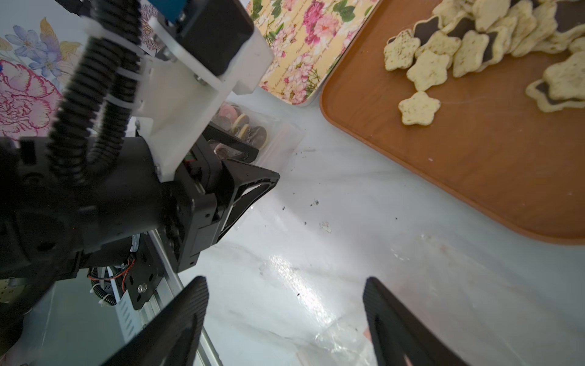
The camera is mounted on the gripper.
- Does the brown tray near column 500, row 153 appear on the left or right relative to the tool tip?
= right
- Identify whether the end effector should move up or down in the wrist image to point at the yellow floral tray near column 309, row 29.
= up
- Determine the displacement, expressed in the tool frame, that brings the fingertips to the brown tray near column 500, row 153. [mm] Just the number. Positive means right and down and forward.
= [159, -34, 81]
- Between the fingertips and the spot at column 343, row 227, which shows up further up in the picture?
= the spot at column 343, row 227
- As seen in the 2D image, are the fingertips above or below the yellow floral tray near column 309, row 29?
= below
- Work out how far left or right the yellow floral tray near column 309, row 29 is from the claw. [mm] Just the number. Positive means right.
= 29
